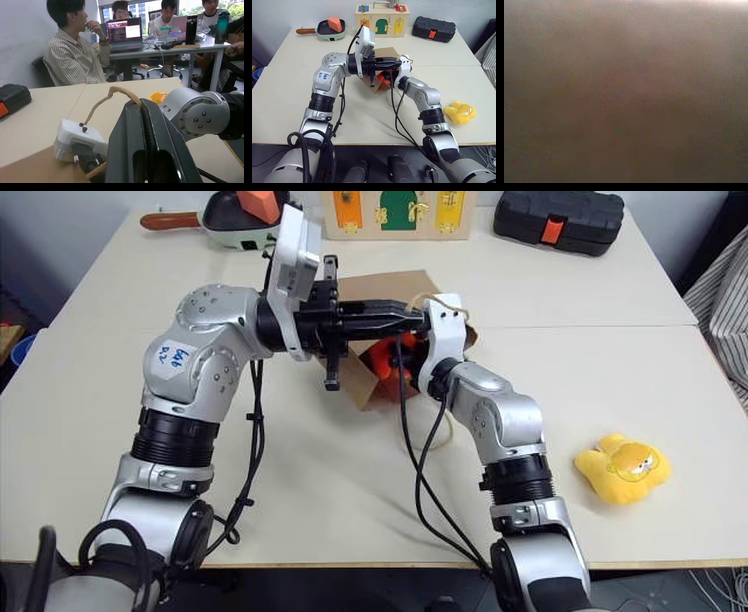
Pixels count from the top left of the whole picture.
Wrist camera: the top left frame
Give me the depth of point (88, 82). 90.8 cm.
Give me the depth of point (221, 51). 104.9 cm.
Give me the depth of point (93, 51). 103.5 cm.
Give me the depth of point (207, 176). 27.0 cm.
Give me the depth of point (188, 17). 104.3 cm.
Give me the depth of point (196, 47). 106.1 cm.
